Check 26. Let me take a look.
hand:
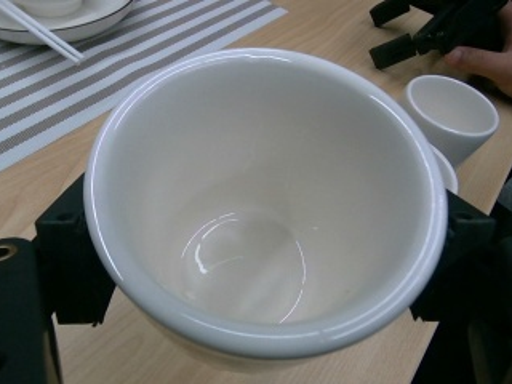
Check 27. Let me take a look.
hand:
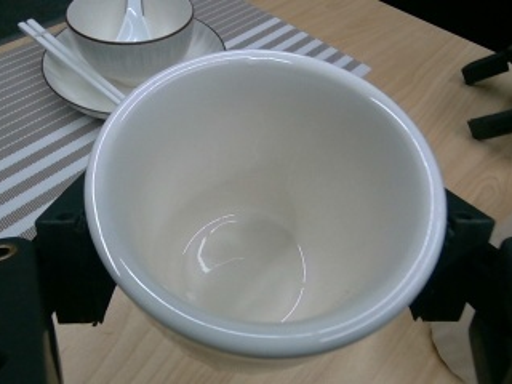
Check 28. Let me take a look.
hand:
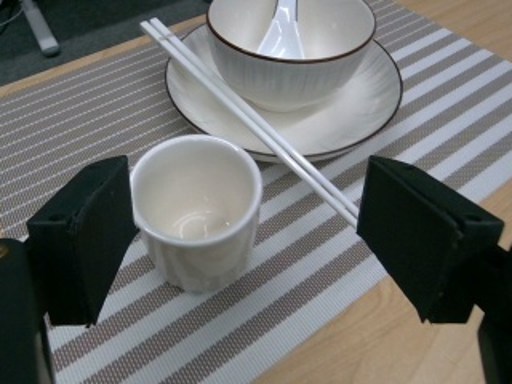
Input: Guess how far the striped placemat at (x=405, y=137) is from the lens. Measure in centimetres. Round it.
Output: 28 cm
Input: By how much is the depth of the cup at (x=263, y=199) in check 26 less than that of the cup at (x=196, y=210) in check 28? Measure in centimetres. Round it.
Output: 10 cm
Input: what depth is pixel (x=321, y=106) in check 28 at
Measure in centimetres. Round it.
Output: 29 cm
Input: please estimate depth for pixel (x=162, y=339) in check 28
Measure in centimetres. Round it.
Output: 19 cm
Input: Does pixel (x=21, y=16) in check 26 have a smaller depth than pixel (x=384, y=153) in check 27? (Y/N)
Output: N
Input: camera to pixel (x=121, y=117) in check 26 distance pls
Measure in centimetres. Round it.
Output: 8 cm
